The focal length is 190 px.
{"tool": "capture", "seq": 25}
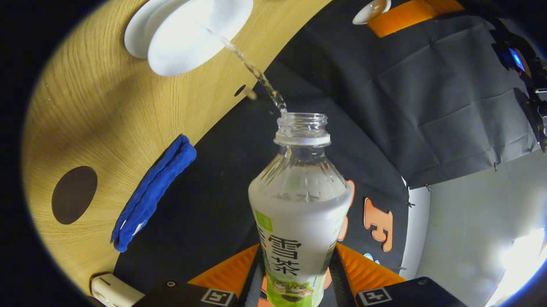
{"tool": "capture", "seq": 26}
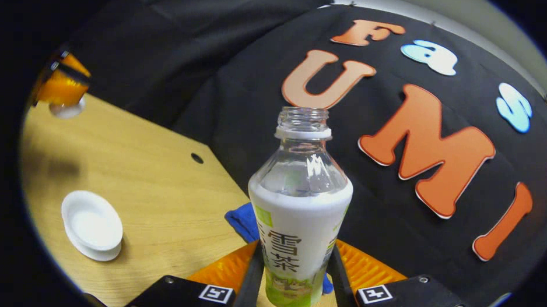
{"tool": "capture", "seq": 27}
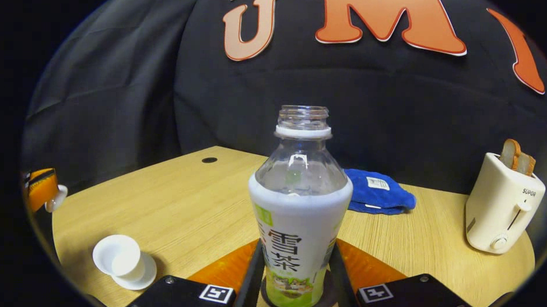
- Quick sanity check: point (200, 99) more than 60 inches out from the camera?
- No
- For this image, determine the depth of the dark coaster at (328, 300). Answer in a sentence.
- From where the picture was taken, the dark coaster at (328, 300) is about 4.6 inches away.
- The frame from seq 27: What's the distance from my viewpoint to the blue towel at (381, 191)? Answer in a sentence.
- The range from the camera to the blue towel at (381, 191) is 11.1 inches.
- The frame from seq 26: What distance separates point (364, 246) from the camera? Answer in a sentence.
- The estimated depth of point (364, 246) from the camera is 12.4 inches.
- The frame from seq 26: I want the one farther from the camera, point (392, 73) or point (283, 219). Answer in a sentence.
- Of the two, point (392, 73) and point (283, 219), the farther is point (392, 73).
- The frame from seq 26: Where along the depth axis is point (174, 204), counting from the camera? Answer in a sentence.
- Point (174, 204) appears at a camera distance of 12.5 inches.
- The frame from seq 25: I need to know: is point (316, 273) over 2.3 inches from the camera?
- Yes
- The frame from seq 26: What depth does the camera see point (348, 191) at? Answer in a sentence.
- The distance from the camera to point (348, 191) is 3.0 inches.
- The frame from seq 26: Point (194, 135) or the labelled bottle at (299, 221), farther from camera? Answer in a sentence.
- Between point (194, 135) and the labelled bottle at (299, 221), the one lying at greater depth is point (194, 135).
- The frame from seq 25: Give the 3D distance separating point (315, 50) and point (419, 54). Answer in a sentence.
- The segment joining point (315, 50) and point (419, 54) has a length of 19.5 inches.
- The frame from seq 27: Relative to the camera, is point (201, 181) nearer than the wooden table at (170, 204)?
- No
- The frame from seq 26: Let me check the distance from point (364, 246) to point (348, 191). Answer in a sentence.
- The vector from point (364, 246) to point (348, 191) has a length of 13.8 inches.
